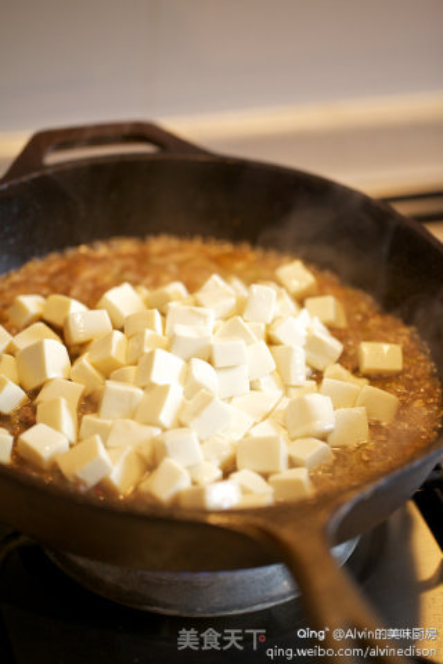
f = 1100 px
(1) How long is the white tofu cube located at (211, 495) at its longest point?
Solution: 2.2 cm
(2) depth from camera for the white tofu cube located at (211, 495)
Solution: 39.3 cm
